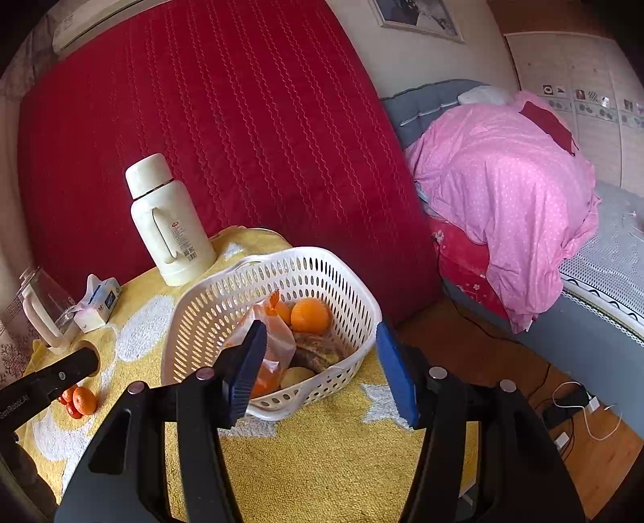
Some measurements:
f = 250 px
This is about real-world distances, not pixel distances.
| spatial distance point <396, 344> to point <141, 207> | 44 cm |
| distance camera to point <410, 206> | 102 cm |
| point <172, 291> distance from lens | 40 cm |
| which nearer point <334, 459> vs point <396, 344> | point <396, 344> |
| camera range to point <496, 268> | 74 cm |
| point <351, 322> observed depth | 20 cm |
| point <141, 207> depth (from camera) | 34 cm |
